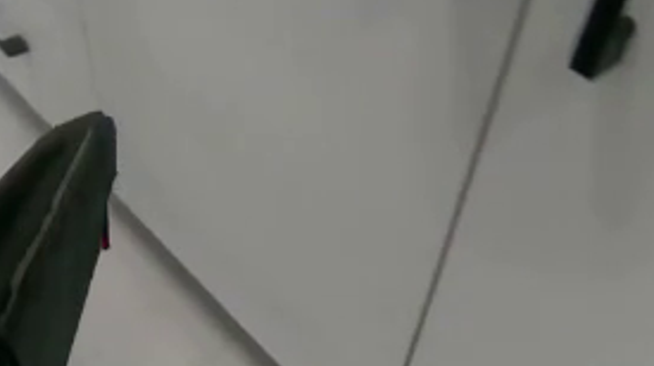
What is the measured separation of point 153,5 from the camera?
22.76 inches

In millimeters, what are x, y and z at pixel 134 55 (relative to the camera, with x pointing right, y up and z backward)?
(-160, 107, -647)

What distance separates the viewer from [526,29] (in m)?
0.329

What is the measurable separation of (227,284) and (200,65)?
25.9 centimetres

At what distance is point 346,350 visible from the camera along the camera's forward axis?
62.6 centimetres

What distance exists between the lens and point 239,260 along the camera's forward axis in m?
0.696

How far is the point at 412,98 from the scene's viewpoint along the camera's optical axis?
40.7 cm

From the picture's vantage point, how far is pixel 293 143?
52.0cm

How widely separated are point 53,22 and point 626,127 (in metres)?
0.599

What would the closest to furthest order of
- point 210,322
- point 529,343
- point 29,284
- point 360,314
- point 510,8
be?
1. point 29,284
2. point 510,8
3. point 529,343
4. point 360,314
5. point 210,322

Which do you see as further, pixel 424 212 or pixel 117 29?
pixel 117 29

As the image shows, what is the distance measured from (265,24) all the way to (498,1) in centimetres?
18.3

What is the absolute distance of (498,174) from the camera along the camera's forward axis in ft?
1.272

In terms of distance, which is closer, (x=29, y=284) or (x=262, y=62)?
(x=29, y=284)

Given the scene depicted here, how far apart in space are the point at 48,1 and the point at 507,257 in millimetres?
528

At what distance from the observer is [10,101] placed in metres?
1.088

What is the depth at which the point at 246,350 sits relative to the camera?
34.53 inches

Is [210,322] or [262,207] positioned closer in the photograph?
[262,207]

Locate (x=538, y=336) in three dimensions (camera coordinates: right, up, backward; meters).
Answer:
(0.117, -0.084, -0.430)

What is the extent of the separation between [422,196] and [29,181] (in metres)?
0.345

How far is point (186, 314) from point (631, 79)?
0.687 meters

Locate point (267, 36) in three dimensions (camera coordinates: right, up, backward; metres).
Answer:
(-0.037, 0.092, -0.481)

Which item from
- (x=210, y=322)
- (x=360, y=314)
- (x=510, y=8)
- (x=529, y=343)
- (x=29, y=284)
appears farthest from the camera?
(x=210, y=322)
